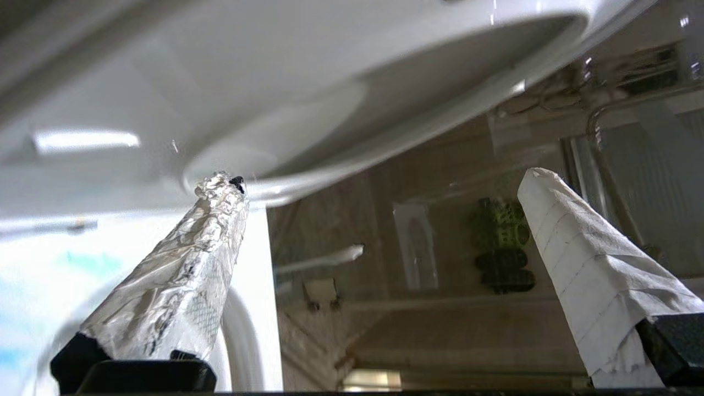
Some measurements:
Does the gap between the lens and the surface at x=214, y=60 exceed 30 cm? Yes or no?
No.
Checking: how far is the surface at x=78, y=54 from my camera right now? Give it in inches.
Around 4.7 in.
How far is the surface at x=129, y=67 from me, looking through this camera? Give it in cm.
Around 12.7 cm.
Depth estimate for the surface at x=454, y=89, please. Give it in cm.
Around 32.1 cm.
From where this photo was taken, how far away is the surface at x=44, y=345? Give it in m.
Around 0.271 m.
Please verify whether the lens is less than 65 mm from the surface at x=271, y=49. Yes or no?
No.
